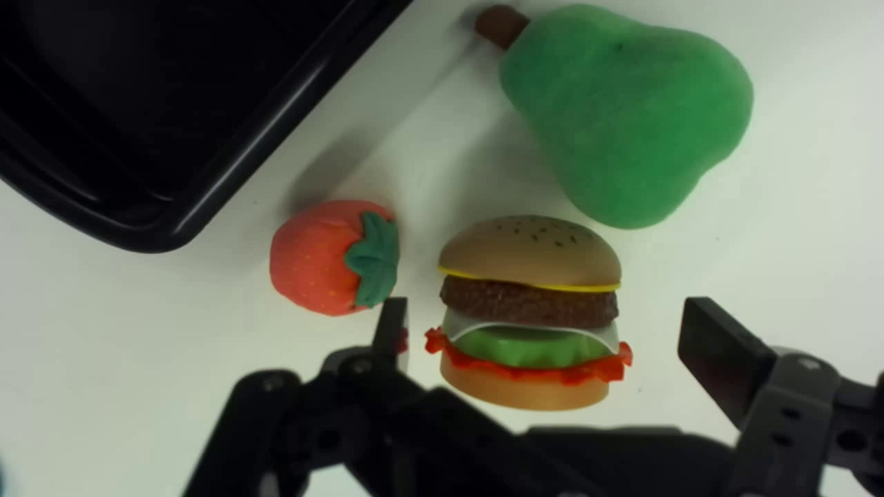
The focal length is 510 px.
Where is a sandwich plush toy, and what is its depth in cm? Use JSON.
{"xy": [530, 304], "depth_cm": 15.7}
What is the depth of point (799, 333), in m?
0.23
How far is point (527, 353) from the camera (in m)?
0.16
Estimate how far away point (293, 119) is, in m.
0.18
